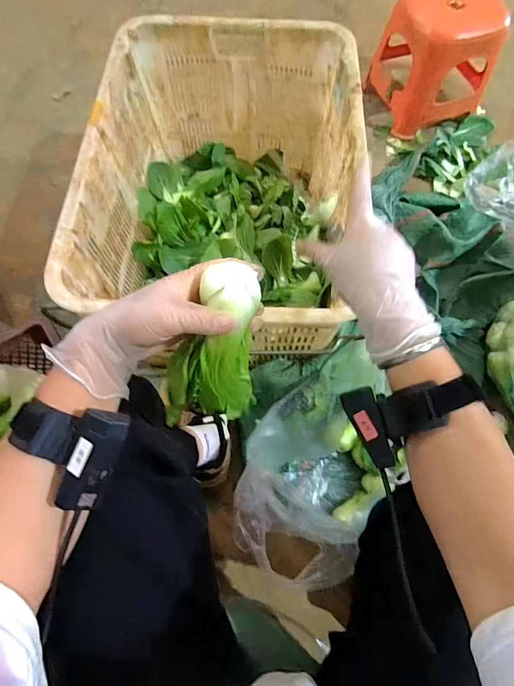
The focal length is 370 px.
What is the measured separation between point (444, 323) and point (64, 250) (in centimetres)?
72.4

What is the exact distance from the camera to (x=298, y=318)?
1.624ft

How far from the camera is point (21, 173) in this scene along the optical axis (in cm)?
107.1

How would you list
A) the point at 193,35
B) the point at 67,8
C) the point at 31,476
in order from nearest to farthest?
the point at 31,476
the point at 193,35
the point at 67,8

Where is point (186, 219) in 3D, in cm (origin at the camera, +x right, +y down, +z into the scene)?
(-15.6, -27.5, 81.8)

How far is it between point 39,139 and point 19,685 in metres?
1.321

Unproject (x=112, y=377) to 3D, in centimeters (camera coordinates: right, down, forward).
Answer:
(-11.7, 2.8, 30.0)

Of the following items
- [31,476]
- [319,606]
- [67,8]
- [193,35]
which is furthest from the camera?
[67,8]

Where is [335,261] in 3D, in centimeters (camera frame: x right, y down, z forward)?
(7.3, -7.6, 34.1)

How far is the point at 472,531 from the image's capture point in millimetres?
253

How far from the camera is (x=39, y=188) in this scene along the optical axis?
1.081 m

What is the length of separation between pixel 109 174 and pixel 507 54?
145.8cm

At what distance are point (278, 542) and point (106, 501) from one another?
462 mm

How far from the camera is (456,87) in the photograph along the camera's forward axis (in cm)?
108.0

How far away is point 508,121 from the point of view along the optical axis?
113.9cm

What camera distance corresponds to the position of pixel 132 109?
769mm

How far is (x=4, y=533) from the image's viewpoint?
0.836ft

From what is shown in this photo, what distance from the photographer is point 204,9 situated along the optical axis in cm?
136.3

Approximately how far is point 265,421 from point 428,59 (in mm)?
1015

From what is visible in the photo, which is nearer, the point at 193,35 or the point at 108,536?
the point at 108,536

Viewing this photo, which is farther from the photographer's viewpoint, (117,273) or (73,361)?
(117,273)

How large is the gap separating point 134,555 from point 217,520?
1.331ft
